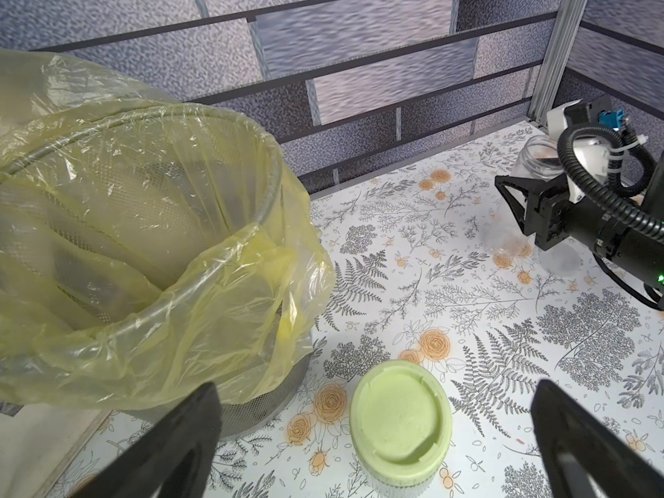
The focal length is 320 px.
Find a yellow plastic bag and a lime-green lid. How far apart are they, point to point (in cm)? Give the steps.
Yellow plastic bag: at (124, 270), depth ≈ 31.7 cm
Lime-green lid: at (400, 413), depth ≈ 25.0 cm
Offset in the image plane ≈ 28.6 cm
Depth offset = 31.7 − 25.0 = 6.7 cm
Distance = √(offset in the image plane² + depth offset²) = √(28.6² + 6.7²) = 29.4 cm
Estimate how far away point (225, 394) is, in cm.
23.4
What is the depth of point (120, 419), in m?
0.37
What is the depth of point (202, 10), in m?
0.41
